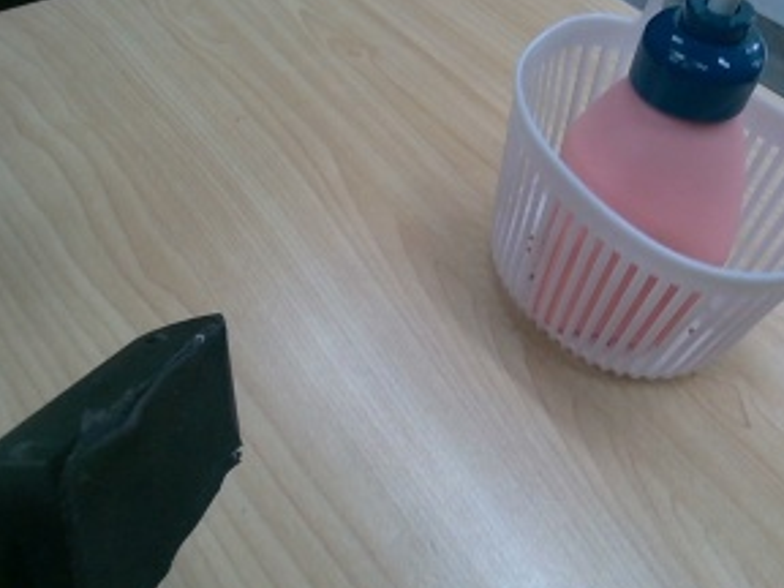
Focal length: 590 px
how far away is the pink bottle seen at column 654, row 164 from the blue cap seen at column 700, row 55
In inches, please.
1.3 inches

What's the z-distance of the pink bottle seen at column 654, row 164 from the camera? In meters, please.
0.188 meters

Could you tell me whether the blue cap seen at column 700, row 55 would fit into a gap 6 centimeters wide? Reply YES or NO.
YES

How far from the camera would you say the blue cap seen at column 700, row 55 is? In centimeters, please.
17.0 centimeters

